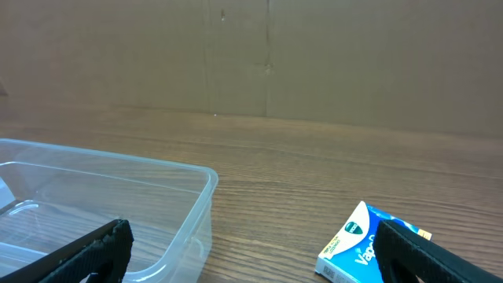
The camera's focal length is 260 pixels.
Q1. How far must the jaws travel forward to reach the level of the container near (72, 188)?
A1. Roughly 0.216 metres ahead of the tips.

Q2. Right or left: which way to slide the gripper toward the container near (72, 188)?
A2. The answer is left.

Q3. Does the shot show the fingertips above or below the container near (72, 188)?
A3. The fingertips appear below the container near (72, 188) in the shot.

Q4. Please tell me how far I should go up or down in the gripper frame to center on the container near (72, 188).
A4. It's 0.134 metres down in the gripper's frame.

